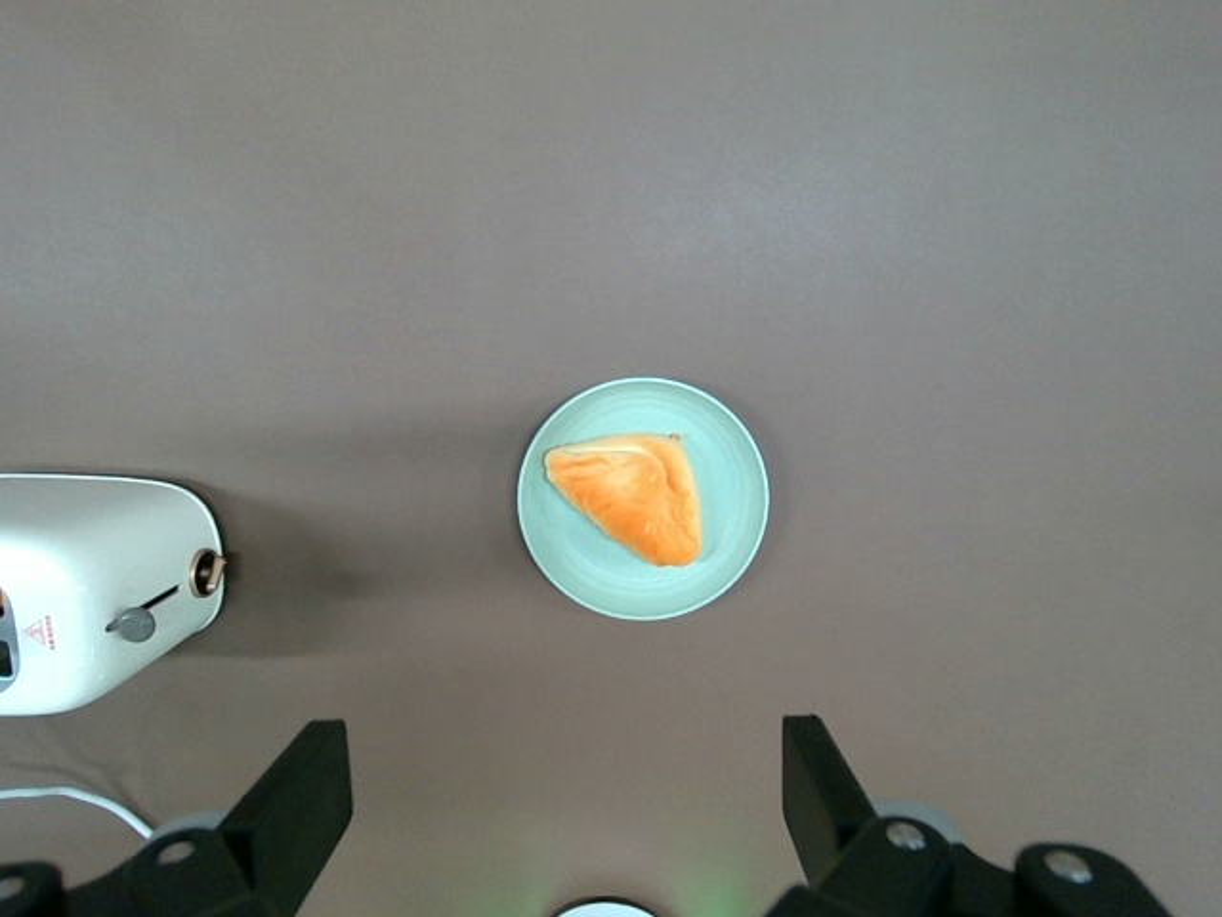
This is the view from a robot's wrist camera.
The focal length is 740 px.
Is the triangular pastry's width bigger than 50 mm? Yes
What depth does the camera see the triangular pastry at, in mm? Approx. 563 mm
